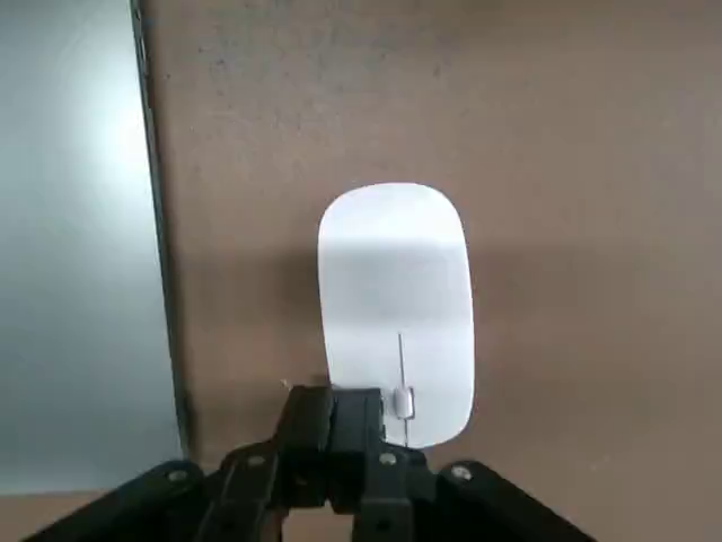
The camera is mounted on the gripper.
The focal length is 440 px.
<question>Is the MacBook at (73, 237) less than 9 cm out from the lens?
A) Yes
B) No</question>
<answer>B) No</answer>
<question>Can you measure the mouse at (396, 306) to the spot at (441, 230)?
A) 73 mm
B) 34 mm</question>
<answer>B) 34 mm</answer>
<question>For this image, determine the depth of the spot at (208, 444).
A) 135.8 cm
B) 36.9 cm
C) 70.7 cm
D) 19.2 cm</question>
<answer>D) 19.2 cm</answer>
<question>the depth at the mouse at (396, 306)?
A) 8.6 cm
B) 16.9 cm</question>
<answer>B) 16.9 cm</answer>
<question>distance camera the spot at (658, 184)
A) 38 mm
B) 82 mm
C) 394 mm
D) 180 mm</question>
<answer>D) 180 mm</answer>
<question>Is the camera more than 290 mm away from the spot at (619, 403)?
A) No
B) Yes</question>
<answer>A) No</answer>
